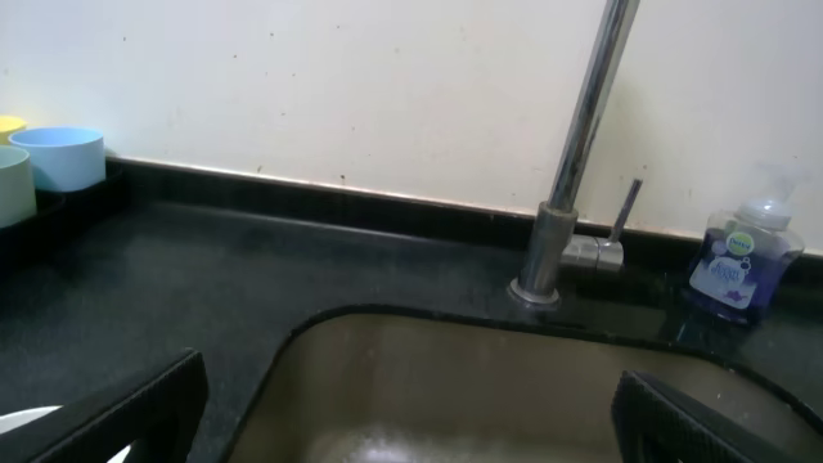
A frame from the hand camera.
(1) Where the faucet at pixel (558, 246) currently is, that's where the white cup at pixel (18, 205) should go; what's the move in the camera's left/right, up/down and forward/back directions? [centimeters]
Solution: 44.5cm to the right, 3.4cm down, 1.2cm back
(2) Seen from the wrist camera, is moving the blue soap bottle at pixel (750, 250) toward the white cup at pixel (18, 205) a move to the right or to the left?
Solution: left
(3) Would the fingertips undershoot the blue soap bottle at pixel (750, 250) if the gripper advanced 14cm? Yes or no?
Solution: yes
